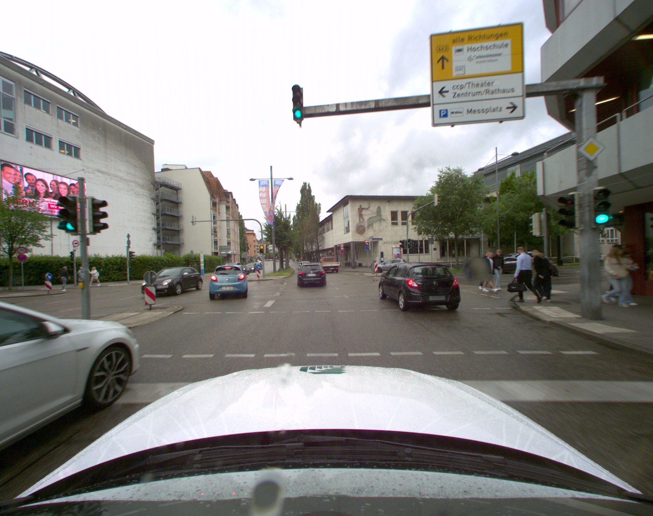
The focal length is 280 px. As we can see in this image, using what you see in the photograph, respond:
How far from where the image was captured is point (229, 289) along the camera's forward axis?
1181 cm

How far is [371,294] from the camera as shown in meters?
12.6

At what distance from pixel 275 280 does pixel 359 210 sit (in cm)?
1981

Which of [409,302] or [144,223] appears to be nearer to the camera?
[409,302]

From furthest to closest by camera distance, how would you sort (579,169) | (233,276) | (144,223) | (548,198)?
(144,223)
(233,276)
(548,198)
(579,169)

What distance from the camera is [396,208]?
132ft

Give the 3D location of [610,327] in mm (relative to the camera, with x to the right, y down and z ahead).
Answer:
(5746, 1393, 5797)

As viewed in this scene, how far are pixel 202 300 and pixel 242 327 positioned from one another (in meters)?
5.87

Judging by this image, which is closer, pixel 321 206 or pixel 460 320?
pixel 460 320

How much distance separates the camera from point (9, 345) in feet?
7.14

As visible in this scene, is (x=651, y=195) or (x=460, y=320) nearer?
(x=460, y=320)

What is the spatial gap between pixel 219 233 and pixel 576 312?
62413 millimetres

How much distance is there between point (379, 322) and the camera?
7.08m

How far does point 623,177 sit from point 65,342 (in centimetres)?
1082

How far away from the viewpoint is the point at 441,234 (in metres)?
26.2

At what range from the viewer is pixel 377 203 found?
39621 mm

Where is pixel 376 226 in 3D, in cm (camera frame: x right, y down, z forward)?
(697, -443, 3955)

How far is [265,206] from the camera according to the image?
96.2 ft

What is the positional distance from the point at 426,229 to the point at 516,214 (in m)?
8.11

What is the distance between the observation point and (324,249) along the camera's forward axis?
65.1 meters

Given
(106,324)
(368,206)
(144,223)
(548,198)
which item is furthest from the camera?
(144,223)

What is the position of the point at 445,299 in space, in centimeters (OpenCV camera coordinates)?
(327, 114, 779)

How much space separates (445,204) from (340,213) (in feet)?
70.3
